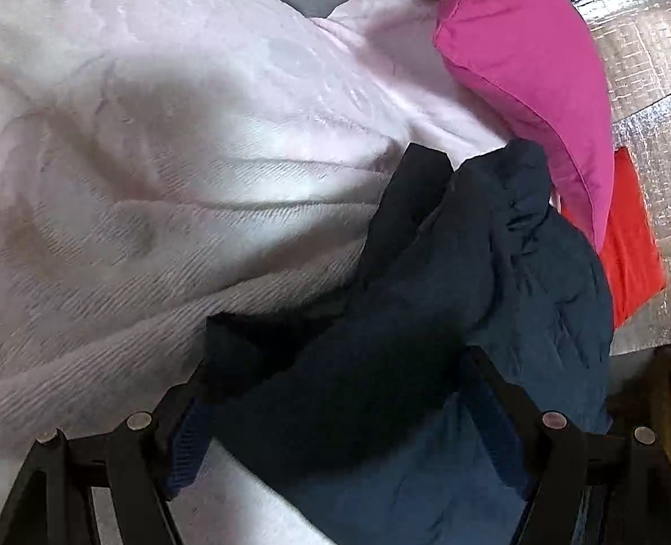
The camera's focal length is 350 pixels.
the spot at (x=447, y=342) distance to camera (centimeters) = 11.8
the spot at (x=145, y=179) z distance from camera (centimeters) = 12.5
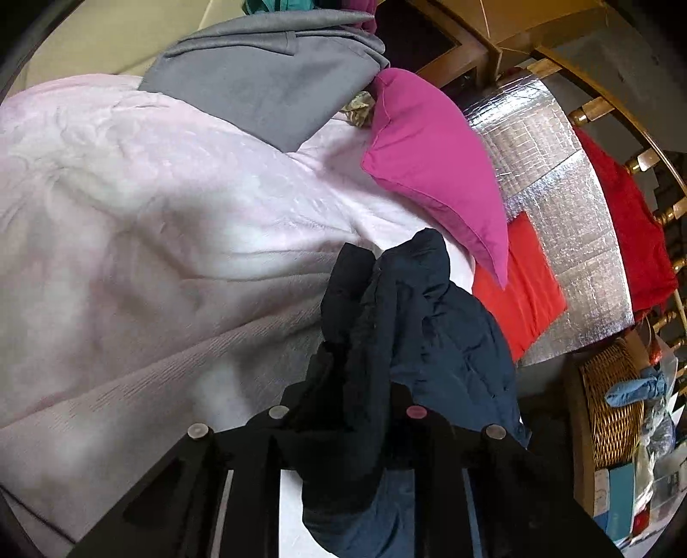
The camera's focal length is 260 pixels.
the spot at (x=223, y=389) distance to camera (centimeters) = 14.3
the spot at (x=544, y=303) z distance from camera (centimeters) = 70.7
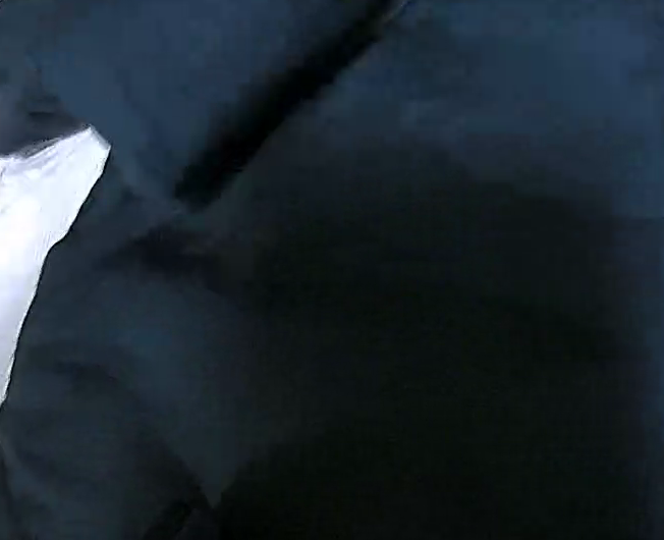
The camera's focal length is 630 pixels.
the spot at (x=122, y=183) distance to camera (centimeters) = 17.3
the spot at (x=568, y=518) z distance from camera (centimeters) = 9.8
